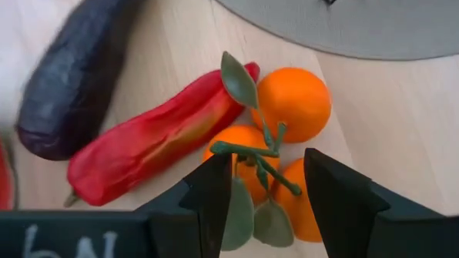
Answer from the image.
As the image shows it, is the red chili located at (147, 145) left or right of the purple eggplant located at (73, 73)? -> right
The purple eggplant located at (73, 73) doesn't move. Which direction in the frame, up or down, does the red chili located at (147, 145) have to travel to reach it? -> up
Does a 50 millimeters forward stroke of the gripper carry the fingertips past the red chili located at (147, 145)? True or false? -> true
